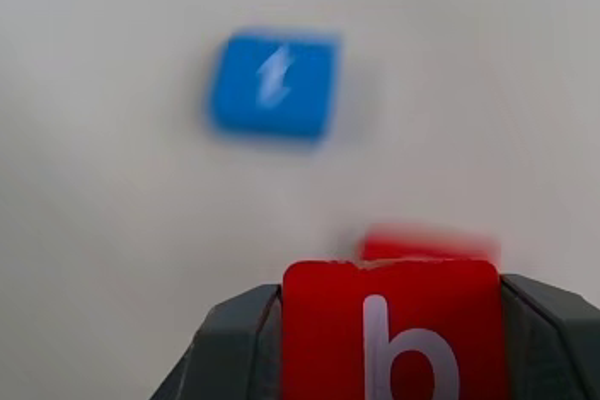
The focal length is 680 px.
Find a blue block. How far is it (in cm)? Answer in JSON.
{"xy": [275, 80], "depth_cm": 18.4}
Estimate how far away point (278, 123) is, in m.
0.180
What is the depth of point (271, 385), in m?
0.082
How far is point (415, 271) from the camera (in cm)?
9.7
